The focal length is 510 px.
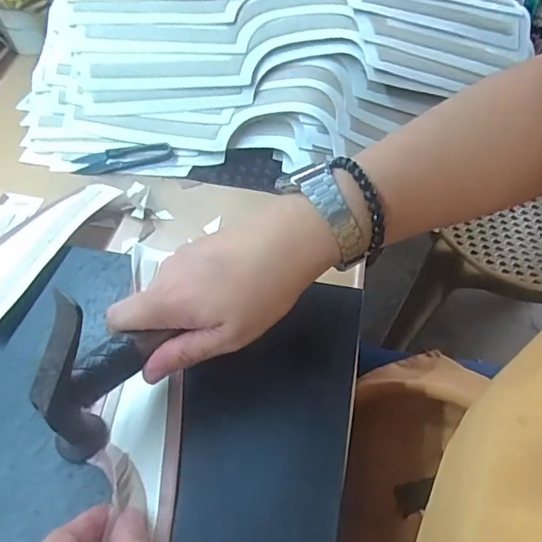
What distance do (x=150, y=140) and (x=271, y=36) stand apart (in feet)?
0.499

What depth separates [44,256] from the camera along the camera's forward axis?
0.393m

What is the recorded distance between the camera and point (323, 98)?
0.471 metres

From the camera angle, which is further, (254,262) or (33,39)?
(33,39)

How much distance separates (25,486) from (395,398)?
0.300 metres

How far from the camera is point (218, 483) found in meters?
0.302

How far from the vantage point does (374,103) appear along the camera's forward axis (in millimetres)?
478

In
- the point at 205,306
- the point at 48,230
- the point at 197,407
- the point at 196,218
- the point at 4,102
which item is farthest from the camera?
the point at 4,102

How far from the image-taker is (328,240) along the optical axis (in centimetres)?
29.0

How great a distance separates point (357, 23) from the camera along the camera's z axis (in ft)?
1.511

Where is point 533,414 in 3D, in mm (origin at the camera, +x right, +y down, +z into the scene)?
(96, 53, 186)

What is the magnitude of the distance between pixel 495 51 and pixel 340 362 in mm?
340

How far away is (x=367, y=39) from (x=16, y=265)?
1.162ft

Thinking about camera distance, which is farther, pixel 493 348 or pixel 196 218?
pixel 493 348

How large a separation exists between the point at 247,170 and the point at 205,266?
226 mm

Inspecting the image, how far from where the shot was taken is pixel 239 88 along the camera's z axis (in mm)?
484

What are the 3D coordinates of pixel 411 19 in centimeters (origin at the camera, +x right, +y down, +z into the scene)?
(12.9, -23.1, 46.6)

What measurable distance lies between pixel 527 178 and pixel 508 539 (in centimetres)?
21.3

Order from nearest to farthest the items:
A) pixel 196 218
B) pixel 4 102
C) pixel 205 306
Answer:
pixel 205 306
pixel 196 218
pixel 4 102

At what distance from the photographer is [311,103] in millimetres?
469

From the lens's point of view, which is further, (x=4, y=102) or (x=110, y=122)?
(x=4, y=102)

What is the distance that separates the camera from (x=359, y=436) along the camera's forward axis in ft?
1.469

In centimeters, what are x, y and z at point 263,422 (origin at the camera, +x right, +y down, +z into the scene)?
(-0.5, 9.8, 32.8)
